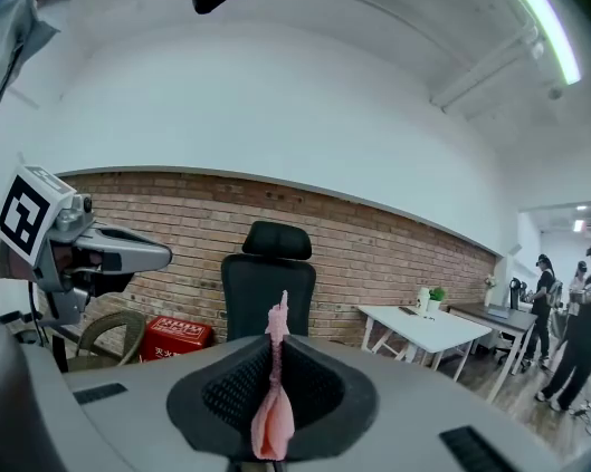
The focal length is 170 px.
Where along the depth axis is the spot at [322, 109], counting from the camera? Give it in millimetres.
1095 mm
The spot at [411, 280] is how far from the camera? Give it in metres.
1.345 m
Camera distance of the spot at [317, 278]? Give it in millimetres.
1157 mm
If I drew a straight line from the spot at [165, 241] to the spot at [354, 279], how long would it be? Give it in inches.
54.5 in
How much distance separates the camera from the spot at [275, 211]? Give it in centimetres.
112.9 cm
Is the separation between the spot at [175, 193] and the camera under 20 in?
no
